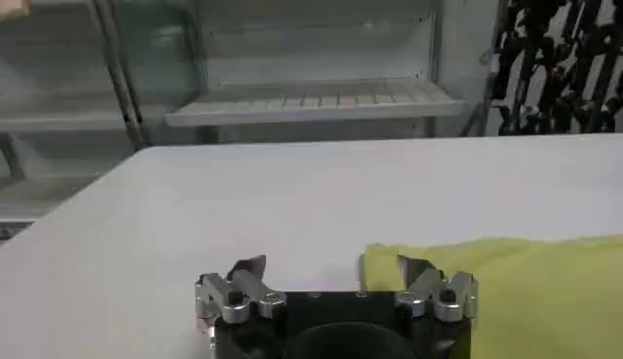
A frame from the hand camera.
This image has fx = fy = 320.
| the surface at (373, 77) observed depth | 50.2 inches |
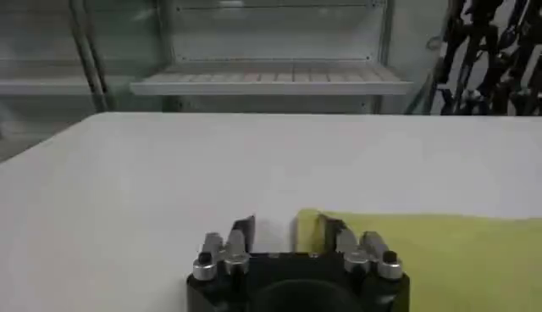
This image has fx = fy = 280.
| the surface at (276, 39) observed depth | 46.0 inches |
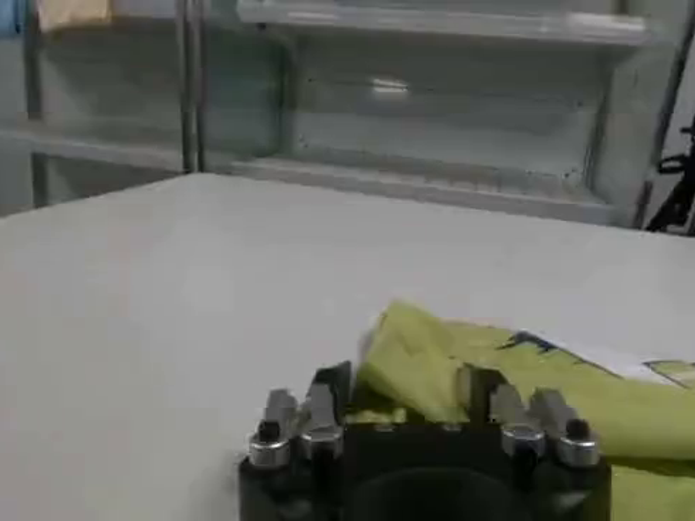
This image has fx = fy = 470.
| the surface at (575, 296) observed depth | 13.9 inches |
